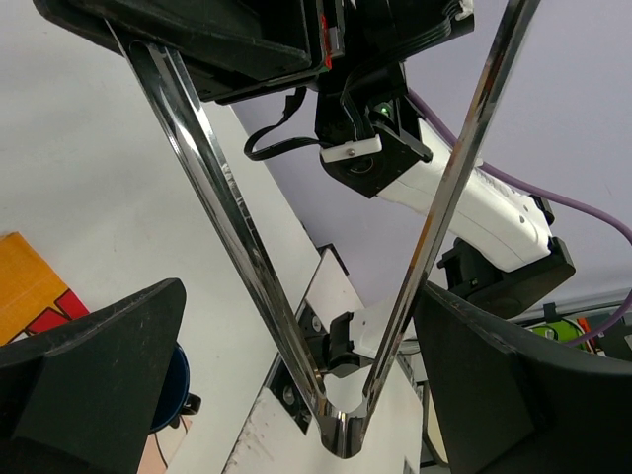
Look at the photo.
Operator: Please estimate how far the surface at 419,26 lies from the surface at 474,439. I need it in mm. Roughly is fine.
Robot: 200 millimetres
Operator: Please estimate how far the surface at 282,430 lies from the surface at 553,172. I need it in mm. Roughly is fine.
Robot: 631 millimetres
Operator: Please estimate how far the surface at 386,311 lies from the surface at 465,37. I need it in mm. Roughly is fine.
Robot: 447 millimetres
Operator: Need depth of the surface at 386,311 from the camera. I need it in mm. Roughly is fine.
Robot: 538 millimetres
